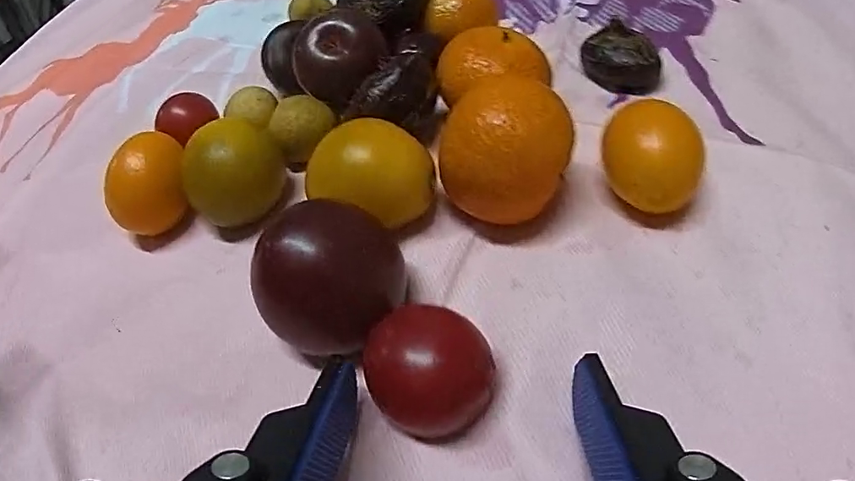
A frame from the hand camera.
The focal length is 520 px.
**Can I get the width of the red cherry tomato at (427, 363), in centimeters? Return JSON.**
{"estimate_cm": 2.9}

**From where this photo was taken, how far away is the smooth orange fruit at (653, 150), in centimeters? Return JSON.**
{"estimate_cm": 14.7}

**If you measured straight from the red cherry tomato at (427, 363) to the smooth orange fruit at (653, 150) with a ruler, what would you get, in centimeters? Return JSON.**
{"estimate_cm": 9.1}

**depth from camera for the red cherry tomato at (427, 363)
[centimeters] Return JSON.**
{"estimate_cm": 11.1}

